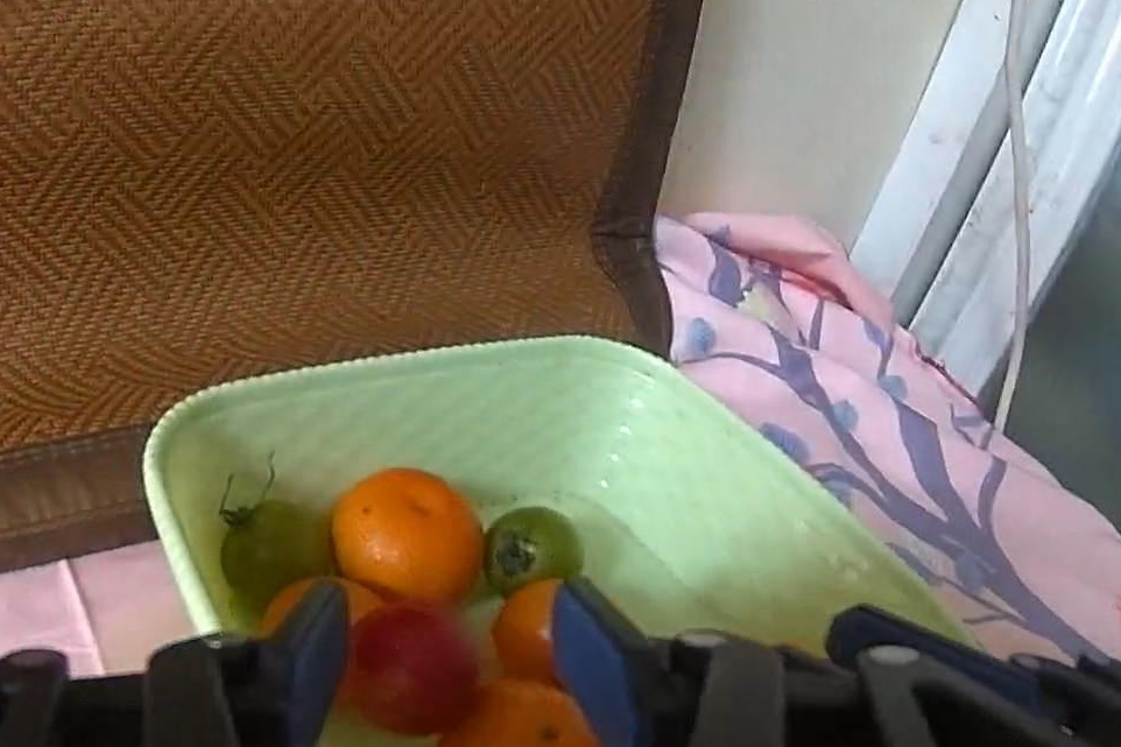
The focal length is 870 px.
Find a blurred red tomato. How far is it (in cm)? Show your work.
Position in the image: (415, 669)
Edges: (402, 736), (423, 608)
Size in the image = sqrt((423 - 402)**2 + (736 - 608)**2) = 130 px
Actual size ~ 2.7 cm
Distance from the camera = focal length * actual size / size in the image = 870 * 2.7 / 130 = 18.1 cm
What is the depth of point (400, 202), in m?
0.311
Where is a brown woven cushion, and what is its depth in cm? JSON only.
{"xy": [164, 63], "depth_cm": 23.2}
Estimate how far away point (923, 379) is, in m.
0.425
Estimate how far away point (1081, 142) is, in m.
0.399
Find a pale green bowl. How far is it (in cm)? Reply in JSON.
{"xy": [397, 372], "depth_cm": 23.7}
